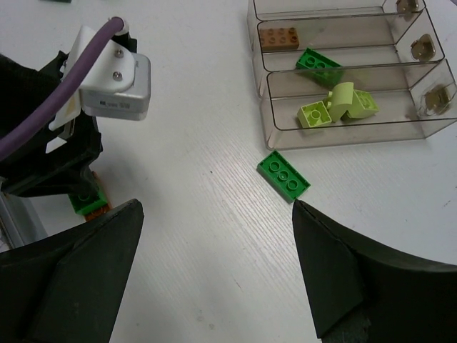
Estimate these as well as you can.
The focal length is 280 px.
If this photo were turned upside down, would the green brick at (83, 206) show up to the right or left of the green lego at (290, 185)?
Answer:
Right
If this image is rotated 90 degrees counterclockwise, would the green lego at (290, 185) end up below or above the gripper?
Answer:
Above
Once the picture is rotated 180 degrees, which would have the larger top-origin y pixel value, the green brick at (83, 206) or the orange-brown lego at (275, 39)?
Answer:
The orange-brown lego
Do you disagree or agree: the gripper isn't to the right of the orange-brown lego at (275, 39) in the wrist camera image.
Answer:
Agree
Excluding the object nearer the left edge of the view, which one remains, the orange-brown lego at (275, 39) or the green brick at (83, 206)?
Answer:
The orange-brown lego
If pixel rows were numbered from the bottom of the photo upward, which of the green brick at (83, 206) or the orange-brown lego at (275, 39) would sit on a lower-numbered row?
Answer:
The green brick
